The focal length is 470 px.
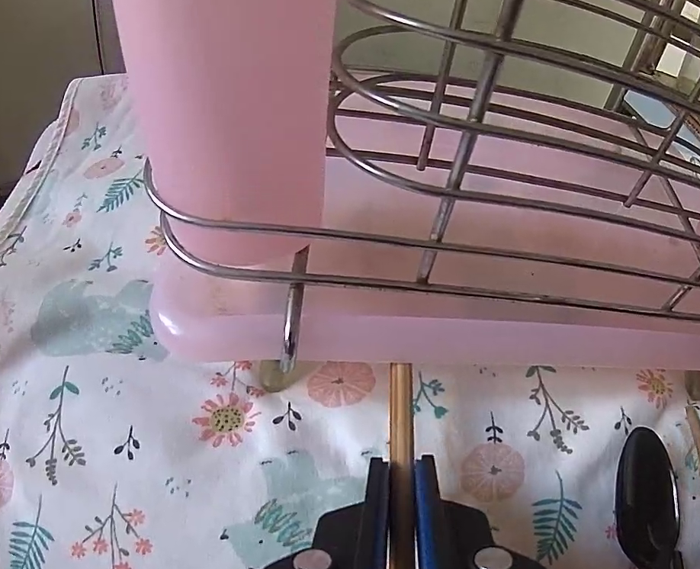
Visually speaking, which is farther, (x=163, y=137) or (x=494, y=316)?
(x=494, y=316)

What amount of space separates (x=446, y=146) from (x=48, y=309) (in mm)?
182

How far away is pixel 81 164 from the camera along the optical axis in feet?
0.75

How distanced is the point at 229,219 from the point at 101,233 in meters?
0.11

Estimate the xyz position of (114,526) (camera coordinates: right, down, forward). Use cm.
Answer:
(-7.6, 7.2, 12.0)

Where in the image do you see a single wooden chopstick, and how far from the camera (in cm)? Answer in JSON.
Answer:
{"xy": [401, 415], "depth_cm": 13.3}

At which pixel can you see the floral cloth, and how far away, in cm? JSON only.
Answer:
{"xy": [64, 445], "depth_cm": 13.5}

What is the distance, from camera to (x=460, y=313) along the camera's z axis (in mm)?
141

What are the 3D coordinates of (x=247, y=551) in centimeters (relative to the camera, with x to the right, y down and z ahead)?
(-3.2, 7.7, 12.0)

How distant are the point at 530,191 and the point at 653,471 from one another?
12.5 cm

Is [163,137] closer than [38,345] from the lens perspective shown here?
Yes

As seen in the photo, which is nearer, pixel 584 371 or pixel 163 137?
pixel 163 137

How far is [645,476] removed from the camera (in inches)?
4.99

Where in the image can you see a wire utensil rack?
(560, 87)

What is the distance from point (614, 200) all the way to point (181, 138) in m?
0.17

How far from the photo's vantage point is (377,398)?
0.511ft

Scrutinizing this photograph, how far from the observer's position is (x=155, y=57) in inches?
3.48

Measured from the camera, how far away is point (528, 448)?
14.4 centimetres

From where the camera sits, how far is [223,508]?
128mm

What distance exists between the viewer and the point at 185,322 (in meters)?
0.14
